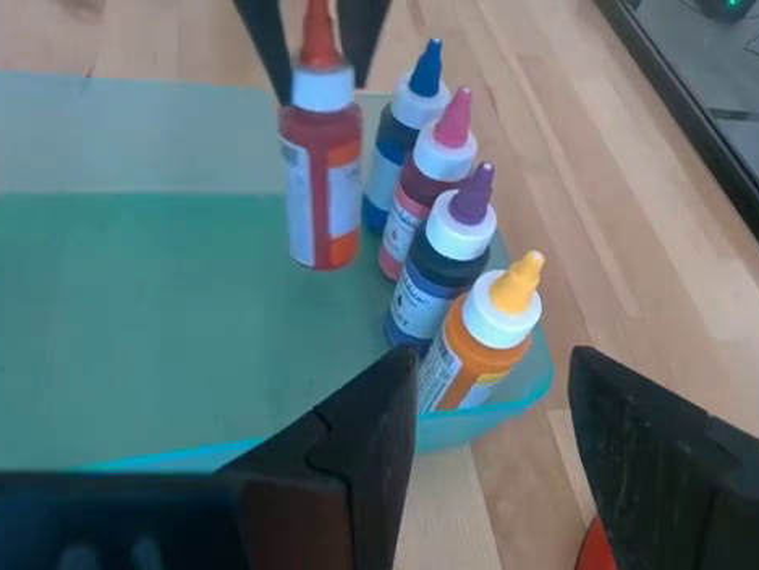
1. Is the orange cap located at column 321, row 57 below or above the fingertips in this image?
above
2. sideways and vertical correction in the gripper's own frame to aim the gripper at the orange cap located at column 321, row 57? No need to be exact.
left 6 cm, then up 7 cm
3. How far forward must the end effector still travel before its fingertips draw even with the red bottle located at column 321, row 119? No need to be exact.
12 cm
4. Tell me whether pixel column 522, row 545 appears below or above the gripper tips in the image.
below
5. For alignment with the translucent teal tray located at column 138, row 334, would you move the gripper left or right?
left
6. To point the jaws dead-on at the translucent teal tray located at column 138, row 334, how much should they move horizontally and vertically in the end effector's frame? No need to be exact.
left 16 cm, then down 5 cm
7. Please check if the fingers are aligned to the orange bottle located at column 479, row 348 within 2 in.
yes
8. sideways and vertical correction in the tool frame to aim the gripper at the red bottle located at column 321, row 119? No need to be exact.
left 6 cm, then up 5 cm
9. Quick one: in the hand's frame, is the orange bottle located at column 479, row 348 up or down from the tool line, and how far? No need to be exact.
down 4 cm
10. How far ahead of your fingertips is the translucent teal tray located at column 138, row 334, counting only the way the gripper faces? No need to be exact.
13 cm
